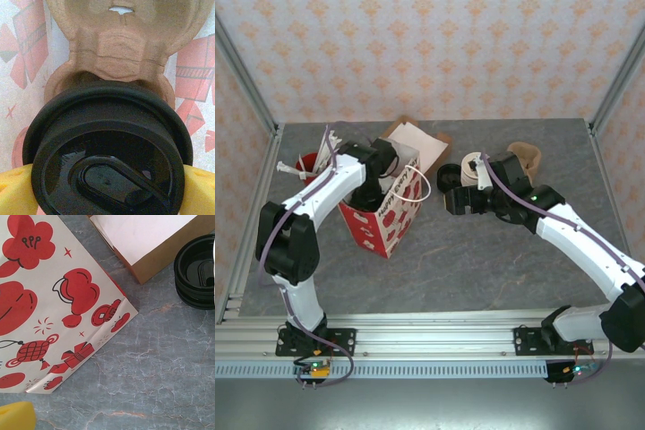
Prompt: distance from fingertips to the bag @ (23, 301), in centimeters? Just the number.
Response: 14.7

